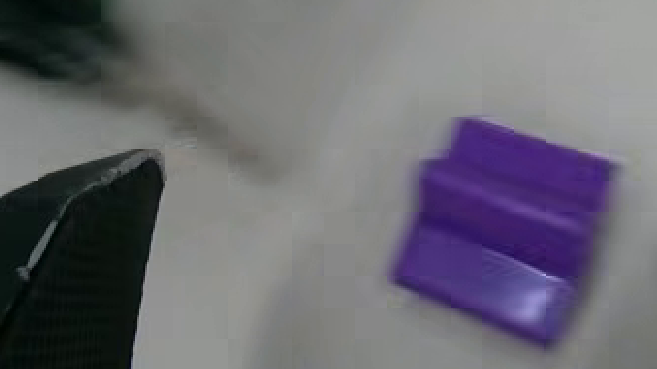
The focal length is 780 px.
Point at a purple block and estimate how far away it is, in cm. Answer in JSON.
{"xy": [511, 205], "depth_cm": 12.1}
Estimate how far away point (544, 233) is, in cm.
12.0
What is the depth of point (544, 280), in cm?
12.5
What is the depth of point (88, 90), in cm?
17.2
